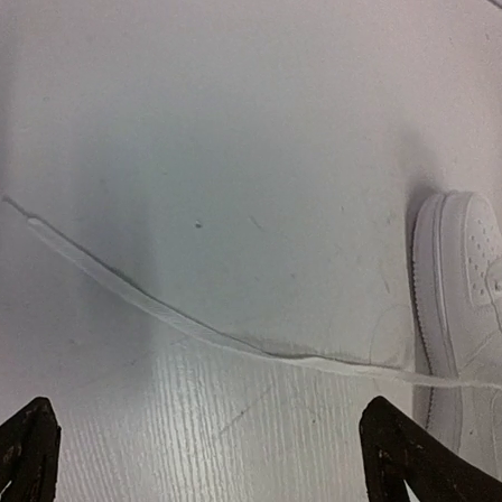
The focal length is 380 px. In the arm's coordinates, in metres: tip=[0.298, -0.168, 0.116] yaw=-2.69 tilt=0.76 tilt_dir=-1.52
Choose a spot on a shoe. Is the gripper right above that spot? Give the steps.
Shoe: pixel (475, 323)
Where the gripper would land: (141, 365)
Offset right in the image ≈ 0.222 m
Offset up in the image ≈ 0.013 m
Image right, in the arm's axes = (cos(yaw), sin(yaw)) = (cos(-2.69), sin(-2.69)) = (-0.900, -0.436)
Image up, in the arm's axes = (-sin(yaw), cos(yaw)) = (0.436, -0.900)
Move = offset right × image right + offset up × image up = 0.222 × (-0.900, -0.436) + 0.013 × (0.436, -0.900) = (-0.194, -0.108) m
Target = tip + move = (0.298, -0.168) + (-0.194, -0.108) = (0.104, -0.276) m
Distance to move = √((-0.194)² + (-0.108)²) = 0.222 m
Lined up (within 0.02 m)? 0.222 ≥ 0.02, so no
